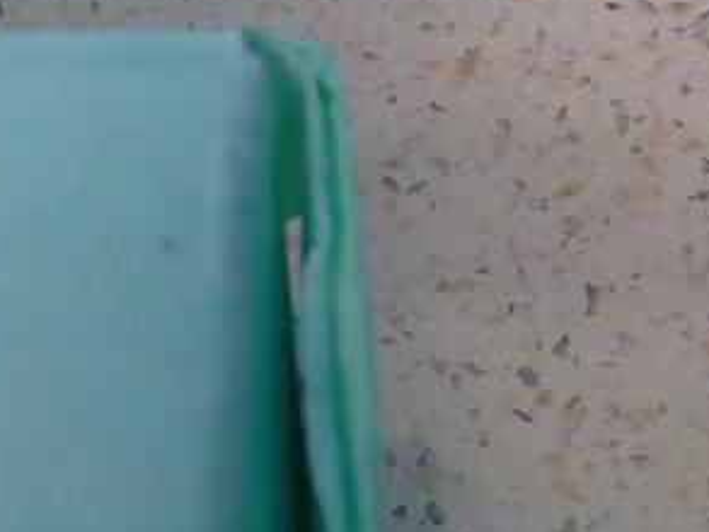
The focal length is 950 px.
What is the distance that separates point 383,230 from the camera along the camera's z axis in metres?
0.149

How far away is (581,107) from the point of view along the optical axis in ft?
0.509

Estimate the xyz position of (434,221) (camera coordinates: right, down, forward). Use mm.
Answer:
(12, -7, 150)

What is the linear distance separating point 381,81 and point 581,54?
0.033 meters

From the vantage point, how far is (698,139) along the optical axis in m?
0.154

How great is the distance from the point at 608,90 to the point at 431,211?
0.036 meters

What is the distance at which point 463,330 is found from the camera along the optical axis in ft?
0.476

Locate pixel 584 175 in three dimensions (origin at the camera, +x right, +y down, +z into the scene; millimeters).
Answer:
(36, -14, 152)

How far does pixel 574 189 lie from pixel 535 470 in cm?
4.4

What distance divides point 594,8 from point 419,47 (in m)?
0.030

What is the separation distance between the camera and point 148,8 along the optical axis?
159 mm

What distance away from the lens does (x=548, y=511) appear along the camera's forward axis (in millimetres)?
138

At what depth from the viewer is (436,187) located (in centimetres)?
15.1

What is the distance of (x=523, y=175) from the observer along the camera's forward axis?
5.98 inches

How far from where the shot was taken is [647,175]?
5.99 inches

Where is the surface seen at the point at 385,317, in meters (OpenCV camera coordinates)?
(0.005, 0.008, 0.146)

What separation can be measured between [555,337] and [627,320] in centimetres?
1.1

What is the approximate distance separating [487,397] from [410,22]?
0.207ft
